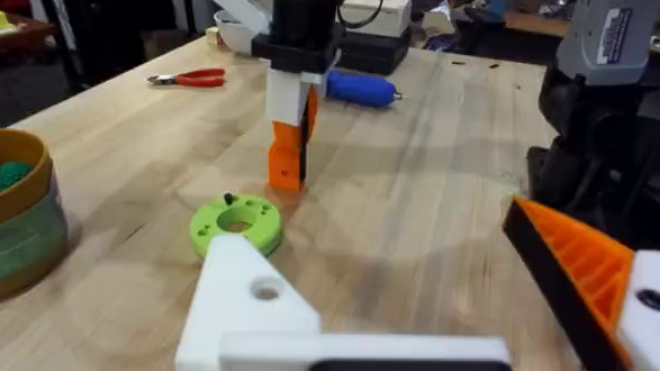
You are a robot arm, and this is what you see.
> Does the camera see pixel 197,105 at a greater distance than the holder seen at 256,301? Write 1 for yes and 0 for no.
1
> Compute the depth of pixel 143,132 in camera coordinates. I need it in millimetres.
~576 millimetres
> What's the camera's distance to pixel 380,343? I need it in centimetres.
~10.4 centimetres
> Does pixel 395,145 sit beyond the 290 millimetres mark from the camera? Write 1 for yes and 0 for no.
1
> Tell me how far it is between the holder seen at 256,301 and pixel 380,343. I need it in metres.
~0.043 metres
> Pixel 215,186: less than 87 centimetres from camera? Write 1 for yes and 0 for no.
1
